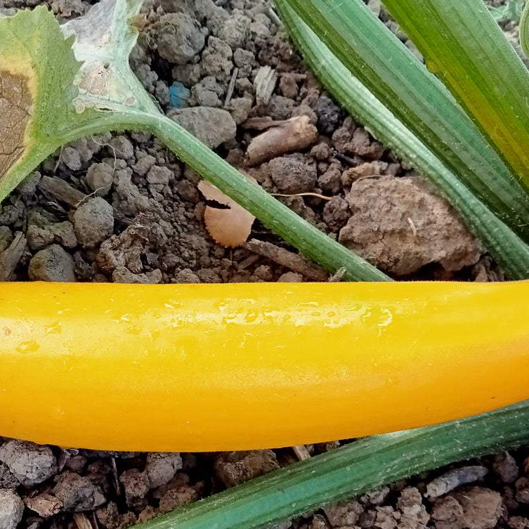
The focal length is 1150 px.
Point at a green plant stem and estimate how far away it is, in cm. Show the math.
Pixel: (233, 187)
Edges: (105, 114), (391, 279)
Apparent size = sqrt((391 - 105)**2 + (279 - 114)**2) = 330 px
True size ~ 10.5 cm
Depth = focal length * true size / apparent size = 1150 * 10.5 / 330 = 36.6 cm
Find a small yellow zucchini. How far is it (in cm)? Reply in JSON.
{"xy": [243, 355], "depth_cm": 29.5}
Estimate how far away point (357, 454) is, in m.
0.345
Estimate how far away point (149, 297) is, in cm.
30.9
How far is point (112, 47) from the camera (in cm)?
35.9
